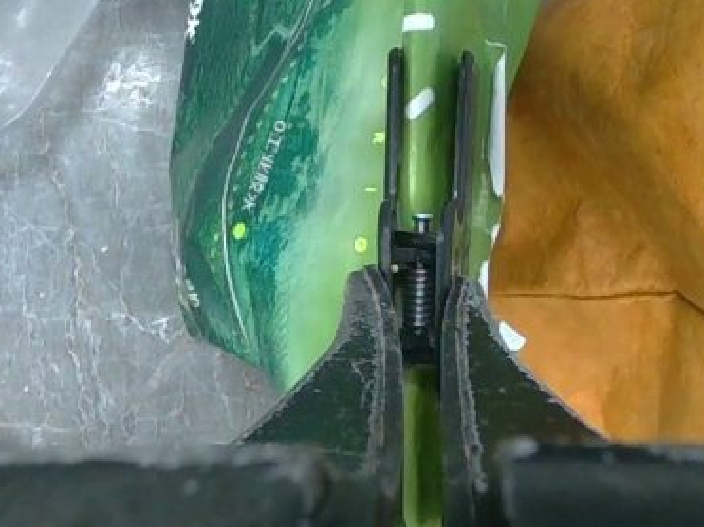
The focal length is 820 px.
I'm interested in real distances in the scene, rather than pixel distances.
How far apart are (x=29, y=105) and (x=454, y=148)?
0.237 m

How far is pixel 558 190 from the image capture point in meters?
0.312

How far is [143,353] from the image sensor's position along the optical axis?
1.156 feet

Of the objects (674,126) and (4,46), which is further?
(4,46)

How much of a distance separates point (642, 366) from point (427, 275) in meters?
0.200

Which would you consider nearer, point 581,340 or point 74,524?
point 74,524

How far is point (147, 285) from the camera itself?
0.353 metres

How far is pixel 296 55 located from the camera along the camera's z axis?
0.228m

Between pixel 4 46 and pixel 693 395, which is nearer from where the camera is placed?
pixel 693 395

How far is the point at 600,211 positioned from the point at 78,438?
0.226 m

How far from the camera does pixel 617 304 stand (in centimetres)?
30.0

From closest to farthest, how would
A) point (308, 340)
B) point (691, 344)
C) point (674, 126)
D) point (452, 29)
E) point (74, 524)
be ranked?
point (74, 524)
point (452, 29)
point (308, 340)
point (674, 126)
point (691, 344)

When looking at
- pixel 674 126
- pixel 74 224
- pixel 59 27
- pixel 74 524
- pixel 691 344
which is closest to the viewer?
pixel 74 524

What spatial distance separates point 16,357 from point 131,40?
0.452 ft

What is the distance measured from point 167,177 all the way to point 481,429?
292 millimetres

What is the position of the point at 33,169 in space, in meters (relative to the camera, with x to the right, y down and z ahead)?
(-0.128, -0.039, 0.344)

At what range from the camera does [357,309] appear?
0.127 meters

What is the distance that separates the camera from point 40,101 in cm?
34.5

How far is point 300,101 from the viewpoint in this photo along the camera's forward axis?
0.222 meters

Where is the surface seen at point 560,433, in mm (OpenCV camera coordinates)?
(21, 17, 80)

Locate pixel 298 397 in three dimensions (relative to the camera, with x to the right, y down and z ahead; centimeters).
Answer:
(-0.6, 1.5, 9.4)

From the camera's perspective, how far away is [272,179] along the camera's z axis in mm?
225

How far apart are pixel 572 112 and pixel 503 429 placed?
21.4cm
